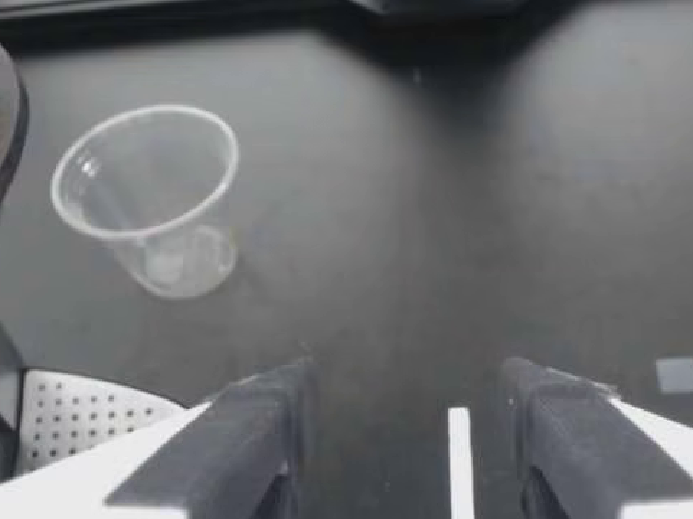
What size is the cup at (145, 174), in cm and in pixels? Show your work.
Physical span ≈ 9.1 cm
Opposite edges: (142, 286), (147, 107)
Apparent span = √((147 - 142)² + (286 - 107)²) = 179 px
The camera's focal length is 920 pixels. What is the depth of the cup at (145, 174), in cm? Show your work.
Depth = focal length · physical span / apparent span = 920 · 9.1 / 179 = 46.8 cm
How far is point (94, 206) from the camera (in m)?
0.461
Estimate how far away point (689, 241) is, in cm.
47.2
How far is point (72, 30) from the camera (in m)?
0.622
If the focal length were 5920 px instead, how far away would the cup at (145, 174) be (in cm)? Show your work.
Depth = focal length · physical span / apparent span = 5920 · 9.1 / 179 = 301.0 cm
